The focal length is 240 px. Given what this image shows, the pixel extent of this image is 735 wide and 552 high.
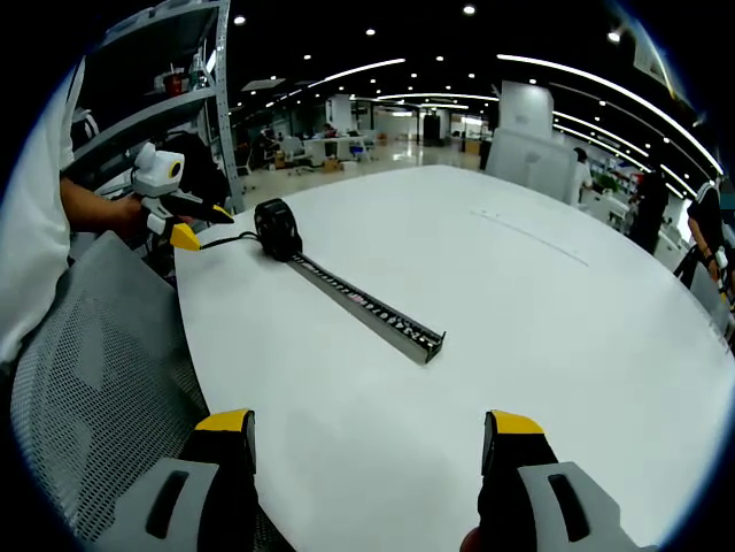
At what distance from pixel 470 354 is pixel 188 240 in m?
0.333

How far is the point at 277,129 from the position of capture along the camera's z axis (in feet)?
14.822

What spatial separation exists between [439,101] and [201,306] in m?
6.601

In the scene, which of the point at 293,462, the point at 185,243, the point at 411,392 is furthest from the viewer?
the point at 185,243

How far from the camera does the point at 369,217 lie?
1.408 feet

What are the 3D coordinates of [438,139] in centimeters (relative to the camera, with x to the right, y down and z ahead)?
(158.2, -362.3, 488.1)

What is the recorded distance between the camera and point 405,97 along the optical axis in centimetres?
460.8

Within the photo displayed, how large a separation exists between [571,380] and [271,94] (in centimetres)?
660.7

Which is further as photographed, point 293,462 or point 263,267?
point 263,267

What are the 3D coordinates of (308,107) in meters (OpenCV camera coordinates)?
(-1.549, -4.440, 4.527)

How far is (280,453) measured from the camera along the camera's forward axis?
5.21 inches

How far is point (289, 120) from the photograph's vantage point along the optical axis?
4560mm

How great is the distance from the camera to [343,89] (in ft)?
14.226

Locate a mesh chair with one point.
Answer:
(102, 380)

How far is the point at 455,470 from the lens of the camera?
0.121 metres

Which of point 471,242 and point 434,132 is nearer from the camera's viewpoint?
point 471,242

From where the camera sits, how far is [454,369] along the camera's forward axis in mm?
185

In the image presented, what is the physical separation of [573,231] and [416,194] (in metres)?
0.394
